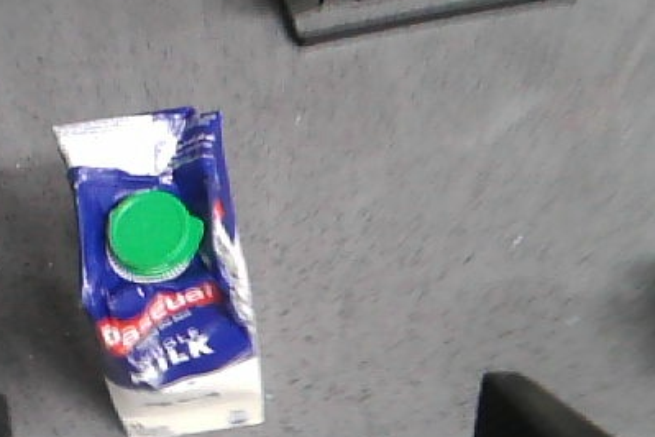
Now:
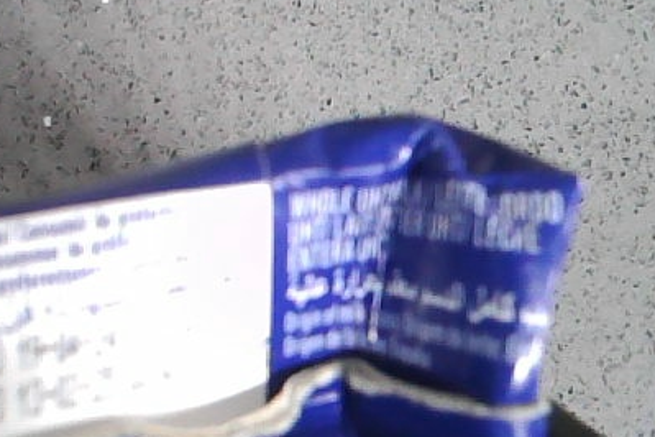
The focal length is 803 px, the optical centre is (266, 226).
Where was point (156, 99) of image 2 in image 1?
hidden
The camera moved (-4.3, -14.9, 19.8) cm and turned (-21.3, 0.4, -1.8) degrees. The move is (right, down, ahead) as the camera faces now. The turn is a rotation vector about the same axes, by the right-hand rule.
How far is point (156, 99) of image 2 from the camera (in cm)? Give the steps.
Match in image 1: hidden, so can't triangulate
Depth by eye ≈ 28.7 cm
